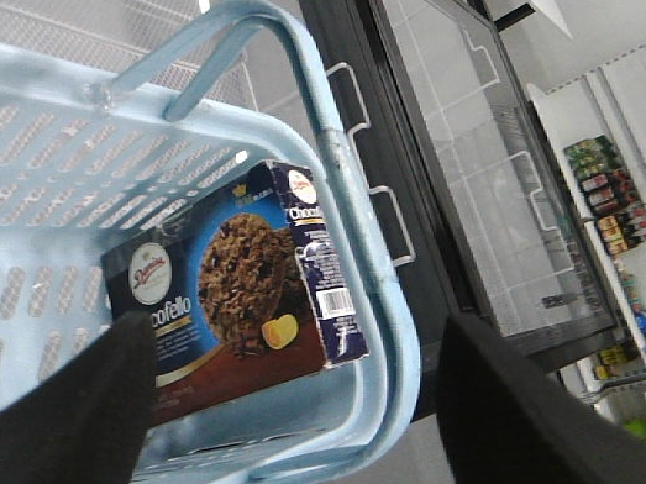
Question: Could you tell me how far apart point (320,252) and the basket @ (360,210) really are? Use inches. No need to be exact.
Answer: Around 5 in.

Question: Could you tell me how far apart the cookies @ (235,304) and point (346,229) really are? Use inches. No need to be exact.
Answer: Around 6 in.

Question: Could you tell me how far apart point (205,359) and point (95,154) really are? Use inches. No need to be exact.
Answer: Around 5 in.

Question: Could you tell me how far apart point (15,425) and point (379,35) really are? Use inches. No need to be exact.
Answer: Around 40 in.

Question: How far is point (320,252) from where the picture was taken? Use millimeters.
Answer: It's 332 mm away.

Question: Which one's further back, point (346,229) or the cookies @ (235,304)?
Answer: The cookies @ (235,304), it's more distant.

